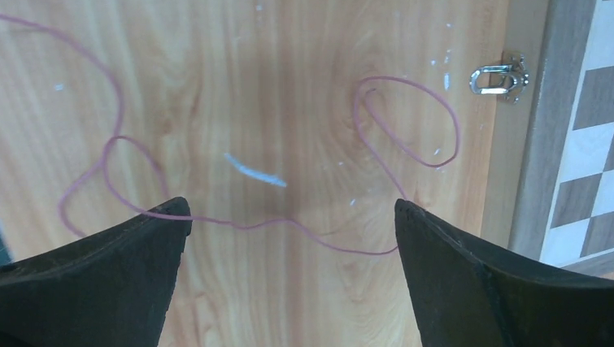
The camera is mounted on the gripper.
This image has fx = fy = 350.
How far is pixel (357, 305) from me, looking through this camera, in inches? 8.8 inches.
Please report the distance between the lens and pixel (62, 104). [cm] 13.4 centimeters.
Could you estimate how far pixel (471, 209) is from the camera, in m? 0.217 meters.
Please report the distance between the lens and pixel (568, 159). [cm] 18.8 centimeters.
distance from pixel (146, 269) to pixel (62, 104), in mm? 78 millimeters.
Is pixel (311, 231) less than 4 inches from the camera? Nope.
